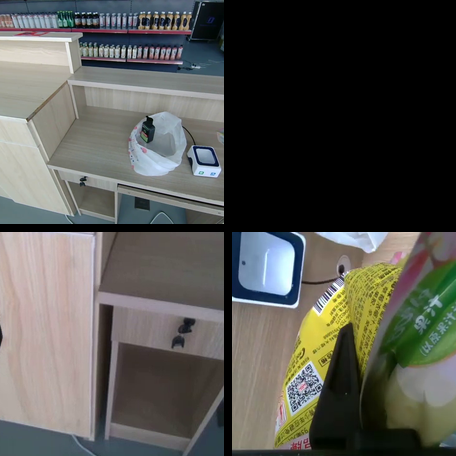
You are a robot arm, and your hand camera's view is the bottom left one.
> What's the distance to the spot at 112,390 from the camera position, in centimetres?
81.3 centimetres
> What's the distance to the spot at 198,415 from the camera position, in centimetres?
90.8 centimetres
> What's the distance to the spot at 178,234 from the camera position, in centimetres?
67.0 centimetres
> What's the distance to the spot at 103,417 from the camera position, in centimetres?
104.4 centimetres
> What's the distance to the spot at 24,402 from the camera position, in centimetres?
87.5 centimetres
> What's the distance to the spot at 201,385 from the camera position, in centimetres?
92.9 centimetres
